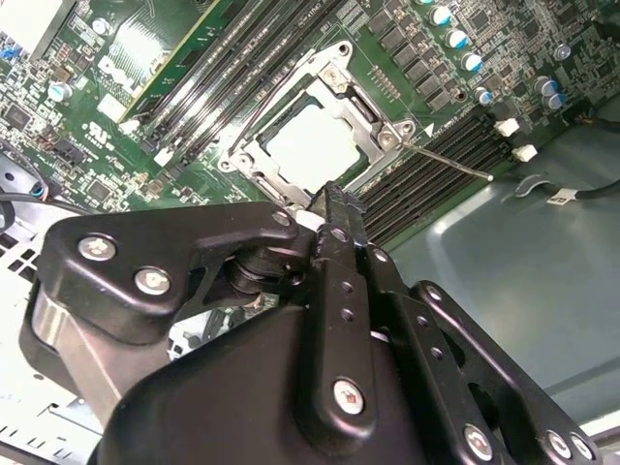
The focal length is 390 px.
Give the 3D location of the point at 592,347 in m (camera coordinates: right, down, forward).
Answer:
(0.106, 0.044, 0.142)

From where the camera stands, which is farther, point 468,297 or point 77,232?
point 468,297

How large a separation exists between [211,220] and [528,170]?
20.1 cm

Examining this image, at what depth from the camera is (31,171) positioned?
0.783 ft

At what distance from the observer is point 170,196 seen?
0.25m

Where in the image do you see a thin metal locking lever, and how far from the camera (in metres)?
(452, 163), 0.223 metres

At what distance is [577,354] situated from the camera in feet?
0.47

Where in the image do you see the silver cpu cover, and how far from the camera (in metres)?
[360, 106], 0.208 metres

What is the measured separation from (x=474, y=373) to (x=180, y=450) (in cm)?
8.0

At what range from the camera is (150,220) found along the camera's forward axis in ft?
0.27

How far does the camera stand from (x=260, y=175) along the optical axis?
9.09 inches

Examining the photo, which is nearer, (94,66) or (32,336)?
(32,336)

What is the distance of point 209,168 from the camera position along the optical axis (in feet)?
0.77

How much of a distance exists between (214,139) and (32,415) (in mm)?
207

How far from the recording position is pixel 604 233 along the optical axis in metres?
0.17

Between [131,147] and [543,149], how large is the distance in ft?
0.80

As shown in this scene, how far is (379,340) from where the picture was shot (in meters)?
0.09

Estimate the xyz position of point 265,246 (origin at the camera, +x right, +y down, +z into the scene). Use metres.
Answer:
(-0.011, 0.004, 0.105)
